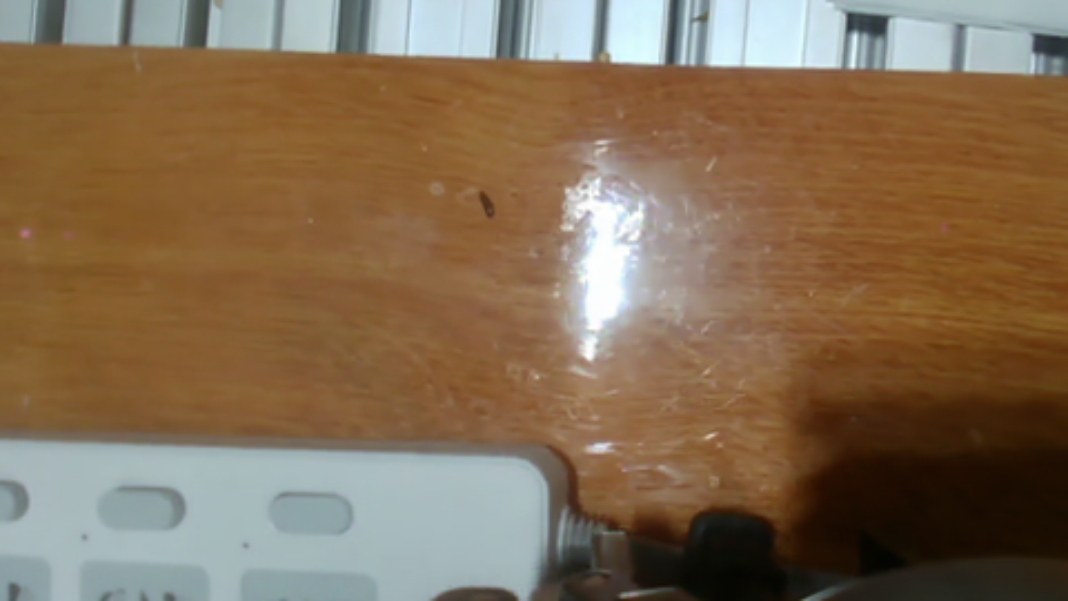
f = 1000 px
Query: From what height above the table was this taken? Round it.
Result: about 26 centimetres
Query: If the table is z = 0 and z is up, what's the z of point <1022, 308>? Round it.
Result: about 0 centimetres
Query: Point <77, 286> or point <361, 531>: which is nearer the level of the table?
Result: point <77, 286>
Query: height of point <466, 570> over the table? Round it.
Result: about 3 centimetres
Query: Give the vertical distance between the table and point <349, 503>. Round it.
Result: about 3 centimetres
